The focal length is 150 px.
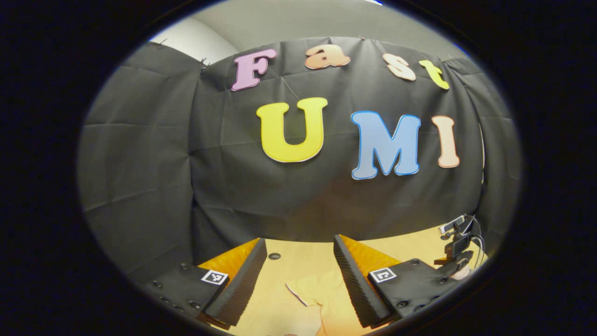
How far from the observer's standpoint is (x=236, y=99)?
2.423 feet

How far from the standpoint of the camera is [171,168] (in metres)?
0.660

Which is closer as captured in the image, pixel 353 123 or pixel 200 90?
pixel 353 123

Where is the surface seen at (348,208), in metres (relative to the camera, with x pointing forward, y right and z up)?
(0.649, 0.235, -0.191)

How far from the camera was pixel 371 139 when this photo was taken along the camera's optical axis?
608 mm

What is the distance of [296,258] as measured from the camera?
555 millimetres

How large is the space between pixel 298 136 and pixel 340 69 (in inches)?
20.48

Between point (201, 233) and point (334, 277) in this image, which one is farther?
point (201, 233)

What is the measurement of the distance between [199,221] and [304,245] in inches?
27.03

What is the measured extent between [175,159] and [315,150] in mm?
844

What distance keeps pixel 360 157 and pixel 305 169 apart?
25.6 centimetres

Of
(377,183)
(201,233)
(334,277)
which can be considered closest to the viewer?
(334,277)

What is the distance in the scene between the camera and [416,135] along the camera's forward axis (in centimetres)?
57.4

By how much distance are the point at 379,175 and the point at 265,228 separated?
2.103 feet

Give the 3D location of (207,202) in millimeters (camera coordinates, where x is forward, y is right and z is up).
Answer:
(763, -543, -204)

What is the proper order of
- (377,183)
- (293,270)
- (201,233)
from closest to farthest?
(293,270) < (377,183) < (201,233)

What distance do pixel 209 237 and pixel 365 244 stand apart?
3.102 ft

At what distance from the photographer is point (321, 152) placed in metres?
0.659

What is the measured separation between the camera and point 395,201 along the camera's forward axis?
614 millimetres

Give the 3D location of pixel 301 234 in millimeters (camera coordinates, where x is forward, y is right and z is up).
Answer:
(694, 19, -359)

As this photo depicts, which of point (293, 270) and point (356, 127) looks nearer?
point (293, 270)

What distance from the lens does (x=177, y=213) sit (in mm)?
637

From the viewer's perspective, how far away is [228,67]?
754mm
